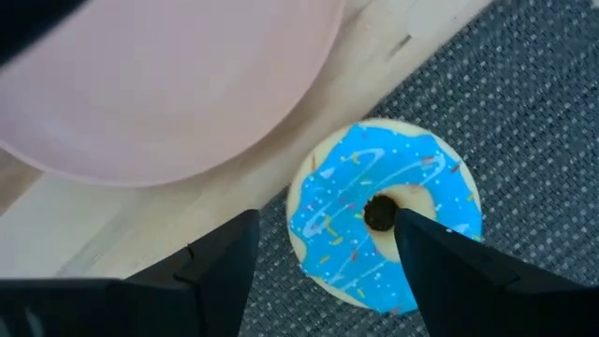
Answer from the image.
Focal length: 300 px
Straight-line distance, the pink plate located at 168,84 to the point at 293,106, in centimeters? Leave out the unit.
6.8

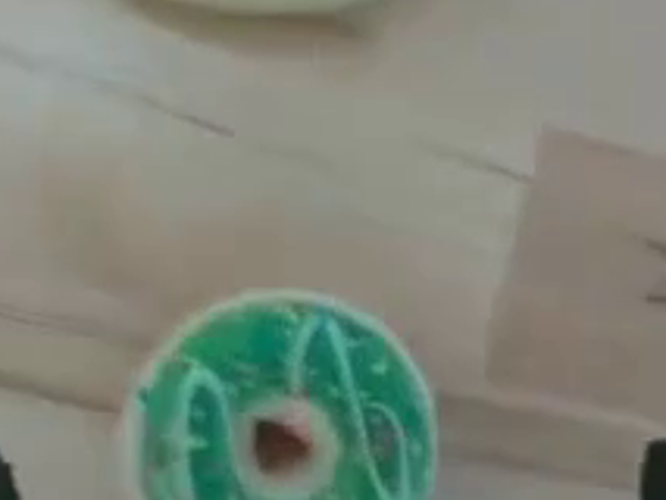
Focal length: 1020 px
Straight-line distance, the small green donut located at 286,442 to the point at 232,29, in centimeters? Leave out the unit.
6.8

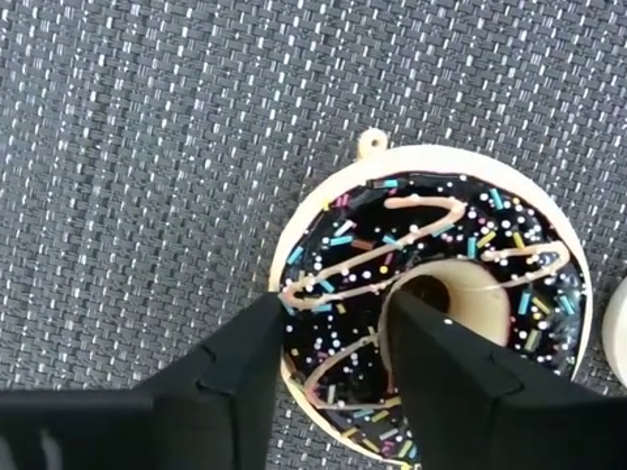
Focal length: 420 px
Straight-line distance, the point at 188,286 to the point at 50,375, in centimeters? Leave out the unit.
5.2

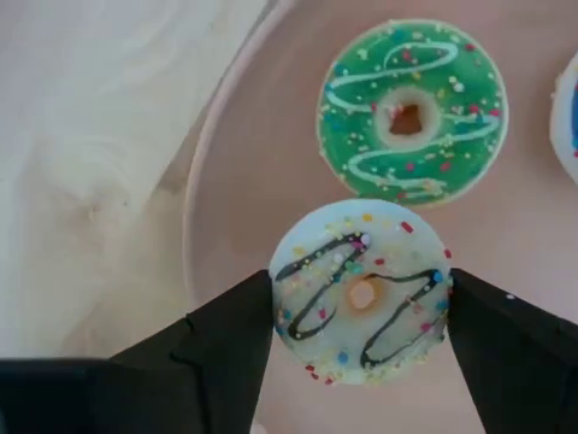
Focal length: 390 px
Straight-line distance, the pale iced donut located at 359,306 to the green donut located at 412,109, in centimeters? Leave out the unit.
5.1

